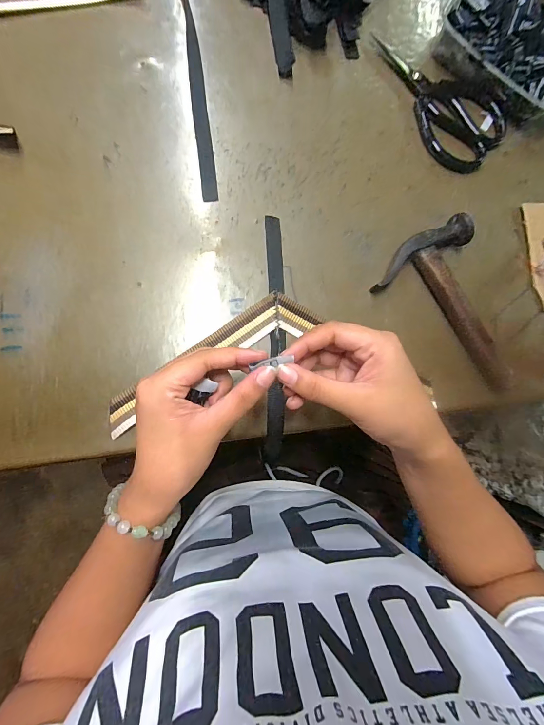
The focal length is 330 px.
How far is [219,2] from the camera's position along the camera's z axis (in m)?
0.360

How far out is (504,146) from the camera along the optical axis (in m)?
0.394

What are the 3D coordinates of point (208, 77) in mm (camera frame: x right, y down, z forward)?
(-66, -300, 348)

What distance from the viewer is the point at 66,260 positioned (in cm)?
31.0

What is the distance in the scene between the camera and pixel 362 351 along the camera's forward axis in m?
0.222

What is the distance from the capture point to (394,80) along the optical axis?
38.0 cm

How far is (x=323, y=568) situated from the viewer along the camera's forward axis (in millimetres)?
242

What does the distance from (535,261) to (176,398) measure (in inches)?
16.57

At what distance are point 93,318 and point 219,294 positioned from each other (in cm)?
11.9

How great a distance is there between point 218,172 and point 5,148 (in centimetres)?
19.7

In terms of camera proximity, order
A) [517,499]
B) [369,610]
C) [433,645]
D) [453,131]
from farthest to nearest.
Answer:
[517,499] → [453,131] → [369,610] → [433,645]

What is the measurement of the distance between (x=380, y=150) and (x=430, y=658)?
1.456 feet

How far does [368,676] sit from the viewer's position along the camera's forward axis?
17.8 centimetres

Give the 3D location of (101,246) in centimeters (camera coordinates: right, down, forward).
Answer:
(-16.3, -11.1, 31.5)

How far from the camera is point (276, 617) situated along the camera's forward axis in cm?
20.9

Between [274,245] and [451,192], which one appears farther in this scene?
[451,192]

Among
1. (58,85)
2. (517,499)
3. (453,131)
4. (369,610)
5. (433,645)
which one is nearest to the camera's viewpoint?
(433,645)

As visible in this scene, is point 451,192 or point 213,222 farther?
point 451,192

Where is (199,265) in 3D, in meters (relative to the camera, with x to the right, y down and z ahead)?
(-0.072, -0.096, 0.326)

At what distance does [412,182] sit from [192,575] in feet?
1.432

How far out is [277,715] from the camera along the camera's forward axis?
161 mm

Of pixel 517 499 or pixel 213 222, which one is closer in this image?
pixel 213 222

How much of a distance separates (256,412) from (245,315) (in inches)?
3.74
